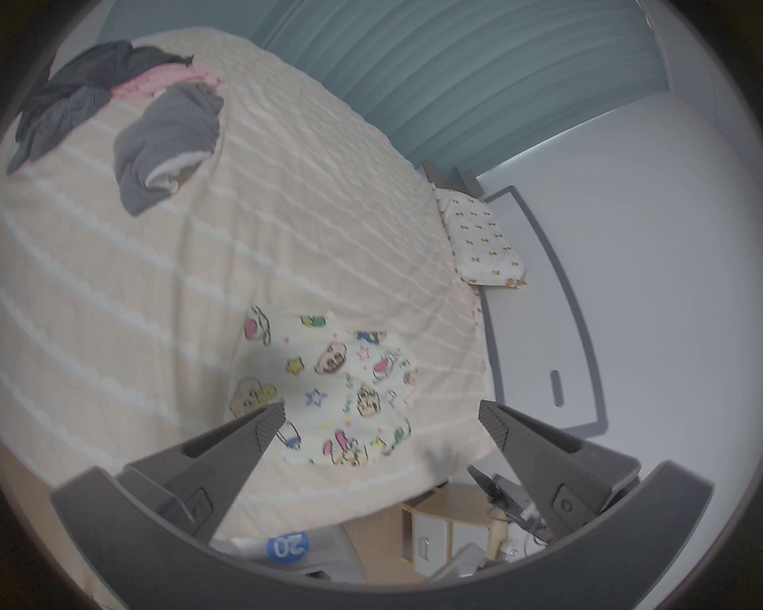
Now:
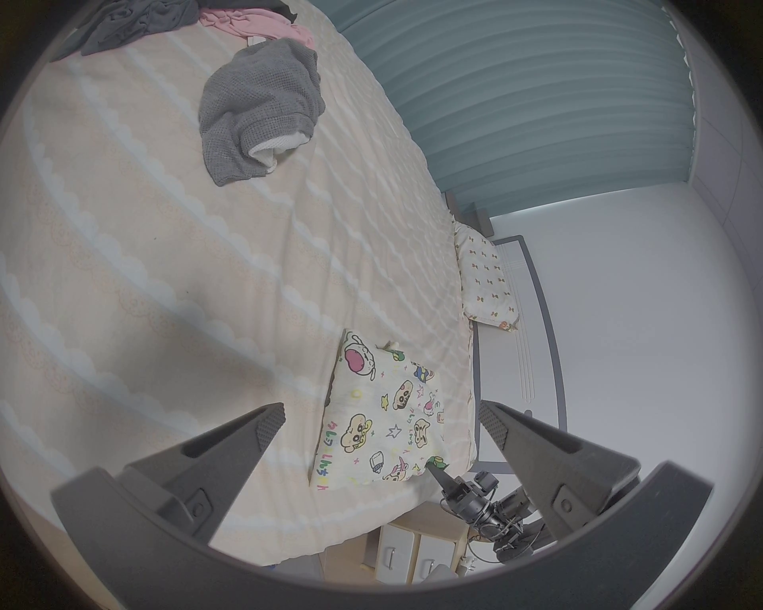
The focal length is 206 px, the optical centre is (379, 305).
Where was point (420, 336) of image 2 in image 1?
[381, 307]
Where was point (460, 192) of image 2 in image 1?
[438, 159]
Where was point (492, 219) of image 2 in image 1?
[479, 178]
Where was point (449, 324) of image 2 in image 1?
[435, 291]
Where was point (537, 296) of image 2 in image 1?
[542, 244]
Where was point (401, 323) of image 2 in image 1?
[345, 294]
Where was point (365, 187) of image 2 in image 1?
[284, 174]
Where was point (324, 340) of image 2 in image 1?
[231, 317]
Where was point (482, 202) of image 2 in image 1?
[463, 164]
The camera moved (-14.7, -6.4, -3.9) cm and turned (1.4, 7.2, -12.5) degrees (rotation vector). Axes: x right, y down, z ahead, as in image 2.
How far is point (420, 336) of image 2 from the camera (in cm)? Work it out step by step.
Match in image 1: (381, 307)
Lens distortion: small
Corrected for the turn = (381, 307) rotated by (-1.4, -7.2, 12.5) degrees = (354, 310)
Parallax in x = 354 − 420 = -66 px
Pixels from centre = 354 − 379 = -25 px
Depth = (focal length × move right − pixels from centre × move ahead) ÷ parallax = (206 × (-14.7) − (-25) × (-3.9)) ÷ (-66) = (-3028.2 − 97.5) ÷ (-66) = -3125.7 ÷ (-66) = 47.4 cm
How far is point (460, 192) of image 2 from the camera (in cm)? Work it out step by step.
Match in image 1: (438, 159)
Lens distortion: too large to triangulate
Depth ≈ 143.4 cm
